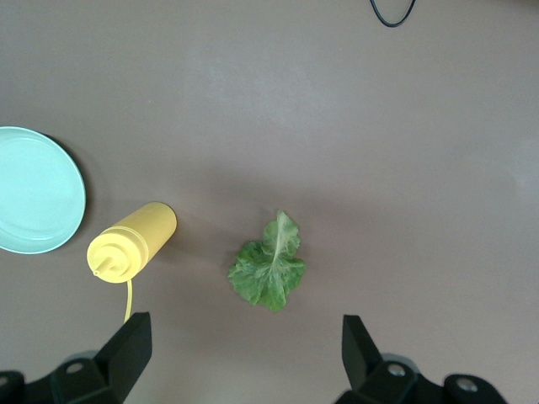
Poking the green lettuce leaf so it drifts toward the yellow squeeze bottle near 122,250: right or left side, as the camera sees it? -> right
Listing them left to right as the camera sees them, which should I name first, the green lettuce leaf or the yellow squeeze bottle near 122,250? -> the yellow squeeze bottle
